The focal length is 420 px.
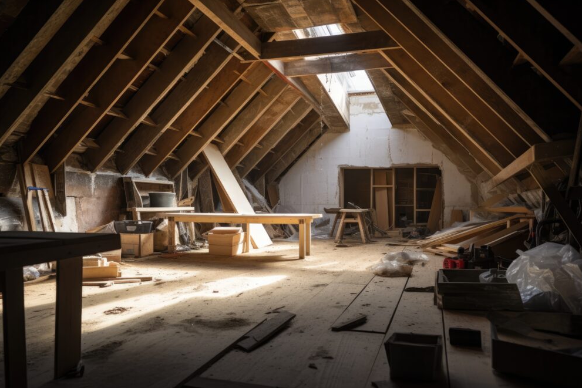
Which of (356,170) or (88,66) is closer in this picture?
(88,66)

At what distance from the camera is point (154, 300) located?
342 cm

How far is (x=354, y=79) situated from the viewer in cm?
1087

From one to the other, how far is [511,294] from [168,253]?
5050mm

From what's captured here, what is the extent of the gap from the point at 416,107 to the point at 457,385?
6.49 metres

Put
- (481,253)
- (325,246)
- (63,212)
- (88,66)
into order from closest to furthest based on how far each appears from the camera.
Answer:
(481,253) < (88,66) < (63,212) < (325,246)

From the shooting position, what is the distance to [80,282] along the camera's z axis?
1.95m

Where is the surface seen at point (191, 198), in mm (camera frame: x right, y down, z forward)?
(-1808, 75, 7734)

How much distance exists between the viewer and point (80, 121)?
18.4ft

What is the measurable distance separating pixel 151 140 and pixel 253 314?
14.6 ft

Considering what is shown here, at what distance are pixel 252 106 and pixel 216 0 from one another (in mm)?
3484

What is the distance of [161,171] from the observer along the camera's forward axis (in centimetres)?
795

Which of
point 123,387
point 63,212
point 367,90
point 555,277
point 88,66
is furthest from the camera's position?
point 367,90

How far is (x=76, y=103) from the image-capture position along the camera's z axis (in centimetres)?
505

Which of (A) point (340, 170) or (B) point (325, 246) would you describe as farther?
(A) point (340, 170)

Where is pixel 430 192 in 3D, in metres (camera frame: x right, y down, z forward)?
(3.81, -0.05, 11.59)

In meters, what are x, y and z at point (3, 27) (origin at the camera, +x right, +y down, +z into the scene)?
(-2.70, -1.57, 3.99)

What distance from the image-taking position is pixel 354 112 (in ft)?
35.3

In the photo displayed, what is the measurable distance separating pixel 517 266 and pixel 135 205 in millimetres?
5596

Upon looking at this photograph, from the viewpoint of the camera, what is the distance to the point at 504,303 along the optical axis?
9.08 ft

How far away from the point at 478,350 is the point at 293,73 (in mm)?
5408

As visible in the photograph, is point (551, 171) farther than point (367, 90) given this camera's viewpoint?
No

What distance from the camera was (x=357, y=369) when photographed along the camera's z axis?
6.40 feet
